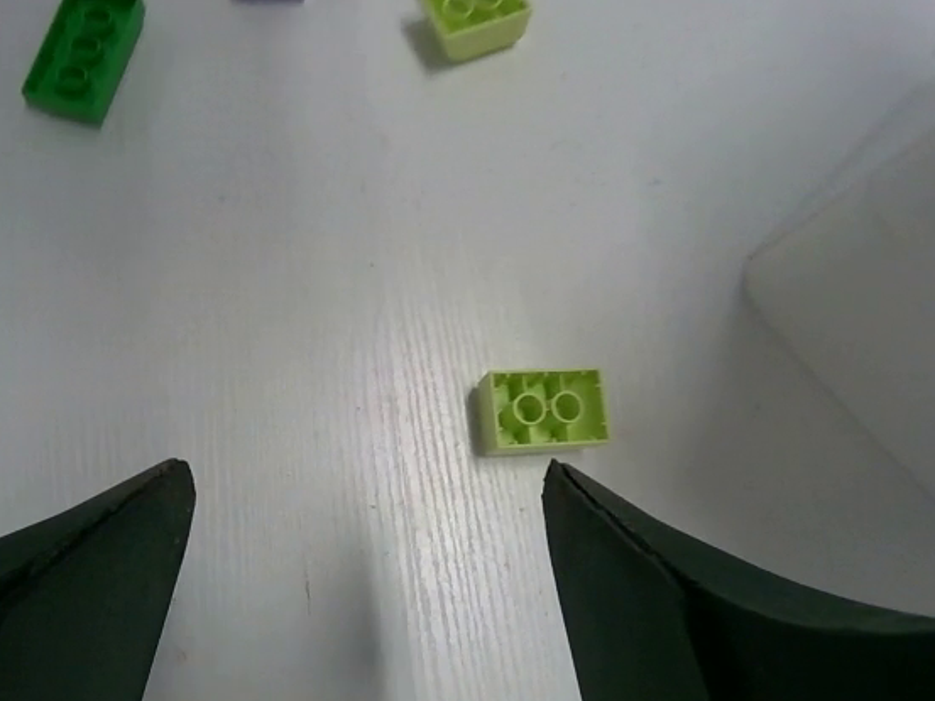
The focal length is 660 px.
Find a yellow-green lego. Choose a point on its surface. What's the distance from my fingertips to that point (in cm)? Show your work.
Where the fingertips would meet: at (366, 479), depth ≈ 14.9 cm
Yellow-green lego: at (543, 409), depth ≈ 26.4 cm
Ahead = object depth − fingertip depth = 26.4 − 14.9 = 11.5 cm
Right of the fingertips ≈ 6.6 cm
Down from the fingertips ≈ -1.5 cm
Straight-line distance = √(ahead² + right² + down²) = √(11.5² + 6.6² + (-1.5)²) = 13.3 cm
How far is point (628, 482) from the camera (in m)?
0.28
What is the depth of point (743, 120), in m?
0.34
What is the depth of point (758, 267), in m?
0.31
